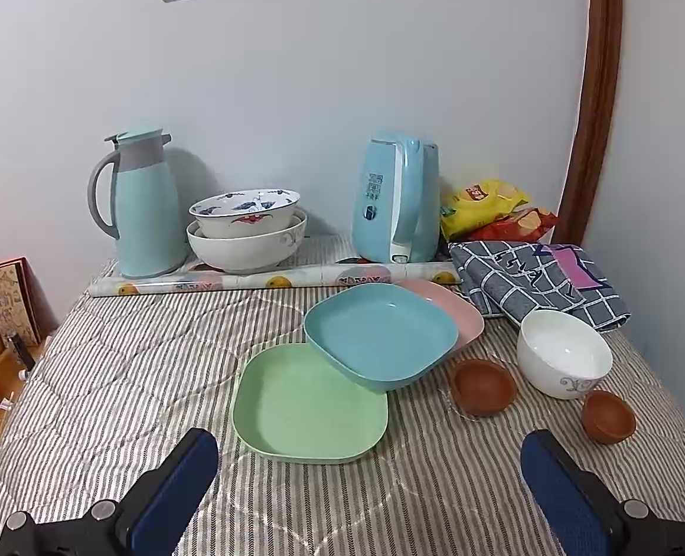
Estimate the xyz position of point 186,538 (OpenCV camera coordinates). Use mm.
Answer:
(-132, 202, 216)

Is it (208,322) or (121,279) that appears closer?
(208,322)

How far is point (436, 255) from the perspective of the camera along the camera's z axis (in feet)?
2.038

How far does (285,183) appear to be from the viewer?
0.659 metres

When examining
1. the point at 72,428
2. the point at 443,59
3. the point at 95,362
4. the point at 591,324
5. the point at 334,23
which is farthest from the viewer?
the point at 443,59

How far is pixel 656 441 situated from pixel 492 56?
695 mm

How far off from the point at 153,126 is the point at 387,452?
0.652 m

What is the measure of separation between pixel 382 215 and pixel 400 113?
0.224 metres

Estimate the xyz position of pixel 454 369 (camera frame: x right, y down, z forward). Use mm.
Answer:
(117, 94, 356)

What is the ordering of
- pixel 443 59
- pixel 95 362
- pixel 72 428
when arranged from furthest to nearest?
pixel 443 59
pixel 95 362
pixel 72 428

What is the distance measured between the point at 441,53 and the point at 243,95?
0.361 m

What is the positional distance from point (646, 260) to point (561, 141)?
0.316 meters

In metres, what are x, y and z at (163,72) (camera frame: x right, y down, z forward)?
(-0.326, -0.381, 0.523)

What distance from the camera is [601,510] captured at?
0.054m

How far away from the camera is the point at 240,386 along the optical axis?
13.17 inches

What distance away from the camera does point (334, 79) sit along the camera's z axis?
57.7cm

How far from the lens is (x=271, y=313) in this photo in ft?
1.591

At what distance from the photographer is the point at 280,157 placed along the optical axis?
0.634 metres

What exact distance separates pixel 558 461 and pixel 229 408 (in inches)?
12.95

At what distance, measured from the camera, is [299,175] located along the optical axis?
65.4 centimetres

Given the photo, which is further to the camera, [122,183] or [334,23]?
[334,23]

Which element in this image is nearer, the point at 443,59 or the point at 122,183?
the point at 122,183

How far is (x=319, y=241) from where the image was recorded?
2.234 ft
